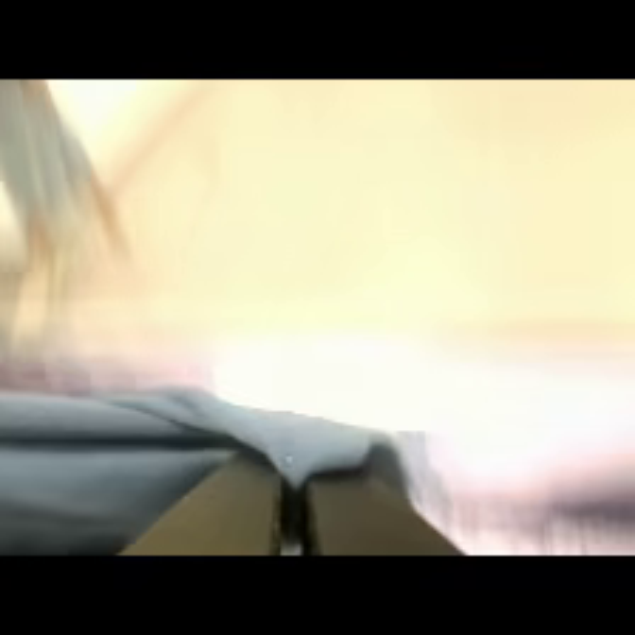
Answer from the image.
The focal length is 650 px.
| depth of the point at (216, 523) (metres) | 0.107 |
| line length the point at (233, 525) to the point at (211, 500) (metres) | 0.011 |
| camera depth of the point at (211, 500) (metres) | 0.116 |
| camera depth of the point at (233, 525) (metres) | 0.106 |
